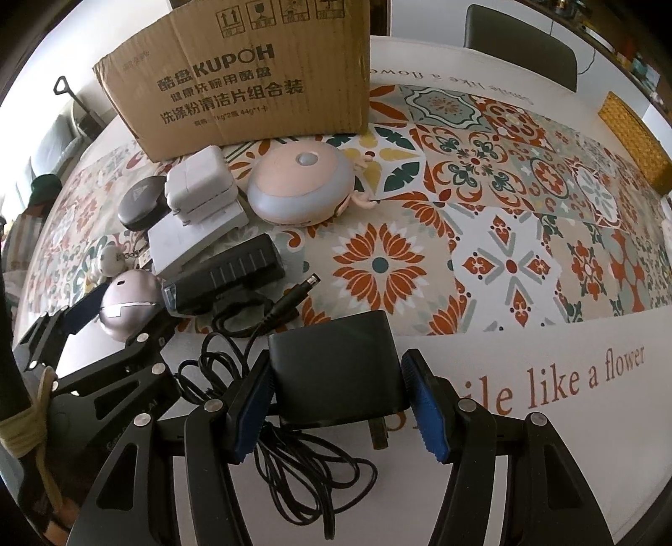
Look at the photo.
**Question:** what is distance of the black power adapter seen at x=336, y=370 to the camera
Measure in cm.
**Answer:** 9.1 cm

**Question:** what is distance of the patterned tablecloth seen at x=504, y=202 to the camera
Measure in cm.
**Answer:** 16.5 cm

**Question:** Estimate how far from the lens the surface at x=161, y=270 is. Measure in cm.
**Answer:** 14.3 cm

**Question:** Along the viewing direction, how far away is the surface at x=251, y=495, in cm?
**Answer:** 10.7 cm

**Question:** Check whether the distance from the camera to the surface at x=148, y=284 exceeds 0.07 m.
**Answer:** yes

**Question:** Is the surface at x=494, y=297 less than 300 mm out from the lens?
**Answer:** yes

